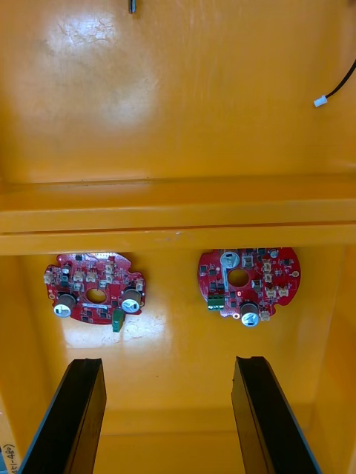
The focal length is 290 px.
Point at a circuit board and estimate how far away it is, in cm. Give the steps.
Location: (225, 282)
Edge pixels: (199, 285), (299, 283)
Size in pixels = sqrt((299 - 199)^2 + (285 - 283)^2) = 100 px
Real size: about 9.0 cm
Distance from the camera = focal length * real size / size in pixels = 290 * 9.0 / 100 = 26.1 cm
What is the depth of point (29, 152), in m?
0.23
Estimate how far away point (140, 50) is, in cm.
21.0
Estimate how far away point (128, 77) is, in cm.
21.7
